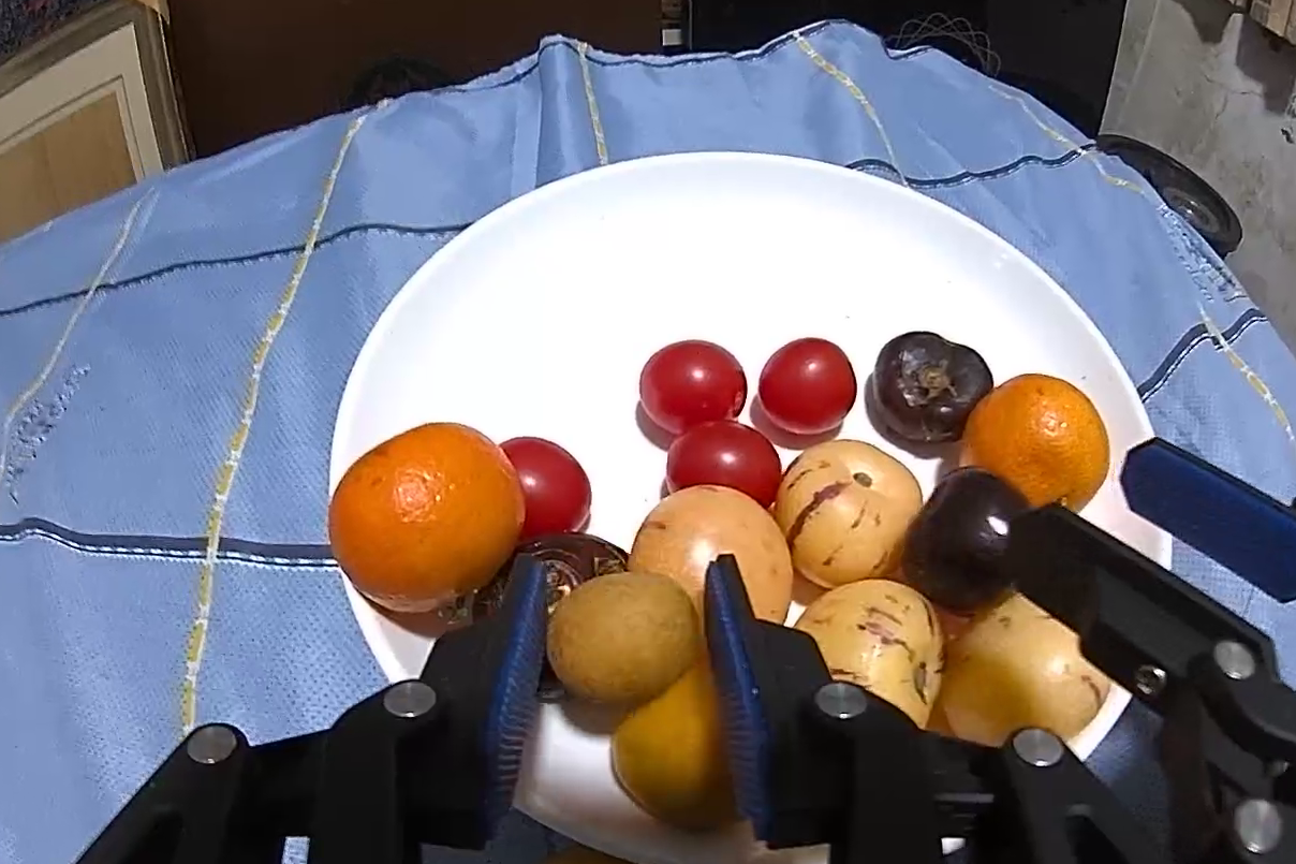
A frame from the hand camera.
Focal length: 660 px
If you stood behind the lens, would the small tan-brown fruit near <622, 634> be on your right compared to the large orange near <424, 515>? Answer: yes
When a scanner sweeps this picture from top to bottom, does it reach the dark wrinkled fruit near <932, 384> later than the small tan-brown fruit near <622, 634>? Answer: no
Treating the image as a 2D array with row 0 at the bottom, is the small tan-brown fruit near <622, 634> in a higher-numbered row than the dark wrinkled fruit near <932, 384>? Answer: no
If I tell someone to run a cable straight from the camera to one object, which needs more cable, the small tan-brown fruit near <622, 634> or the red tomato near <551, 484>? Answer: the red tomato
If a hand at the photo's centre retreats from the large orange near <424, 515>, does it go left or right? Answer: right
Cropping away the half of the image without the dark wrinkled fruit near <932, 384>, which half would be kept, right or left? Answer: right
